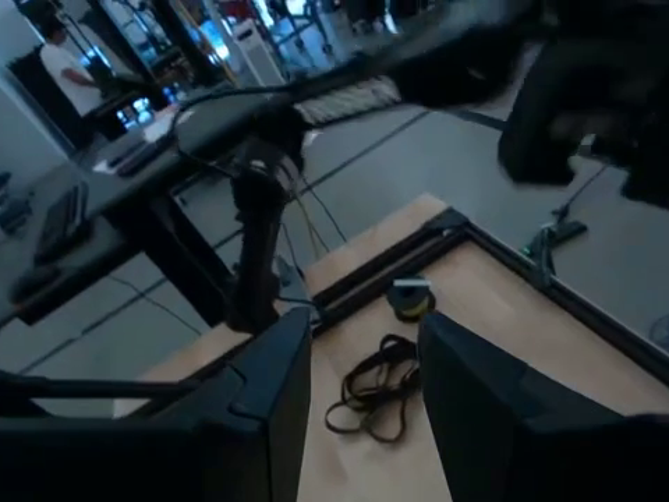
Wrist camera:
The spot at (x=584, y=181) nearer to the lens than the spot at (x=462, y=48)? Return a boolean.
Answer:
false
Identify the one closer to the camera: the spot at (x=68, y=382) or the spot at (x=393, y=128).
Answer:
the spot at (x=68, y=382)
I want to know how far the spot at (x=584, y=181) is from the spot at (x=131, y=163). Roughly is fine.
Answer:
Best guess: 167 cm.
What distance is the spot at (x=523, y=246) from the camera at? Roughly is fine.
Answer:
It's roughly 172 cm from the lens.
